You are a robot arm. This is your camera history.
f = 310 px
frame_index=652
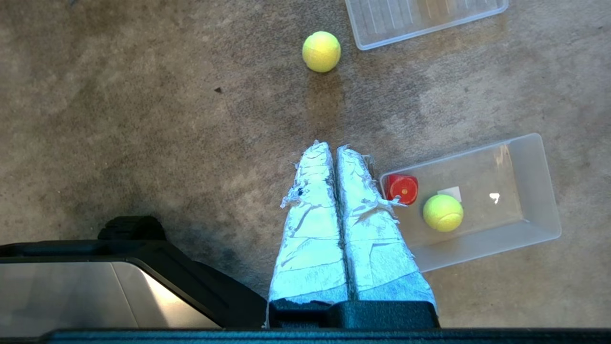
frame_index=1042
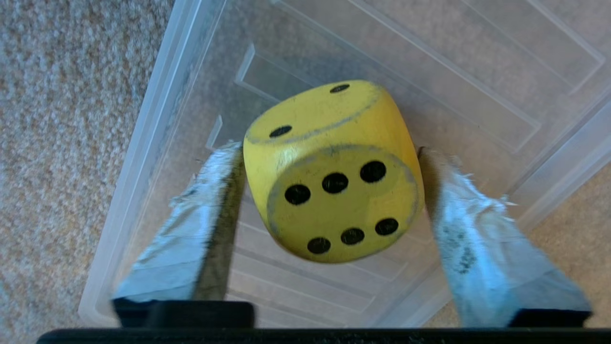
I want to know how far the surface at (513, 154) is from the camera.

6.2in

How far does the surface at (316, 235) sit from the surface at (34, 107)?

5.4in

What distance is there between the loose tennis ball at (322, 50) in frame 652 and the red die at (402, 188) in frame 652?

10.3in

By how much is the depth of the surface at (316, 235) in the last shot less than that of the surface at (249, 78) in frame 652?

18.7in

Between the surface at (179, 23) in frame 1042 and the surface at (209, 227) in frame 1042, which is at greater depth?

The surface at (179, 23) in frame 1042

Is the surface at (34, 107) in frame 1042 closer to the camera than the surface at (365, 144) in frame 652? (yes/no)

Yes

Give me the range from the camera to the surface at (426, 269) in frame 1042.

7.6in

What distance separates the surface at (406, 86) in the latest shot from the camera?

5.3in

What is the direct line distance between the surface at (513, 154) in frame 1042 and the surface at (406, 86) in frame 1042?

2.8in

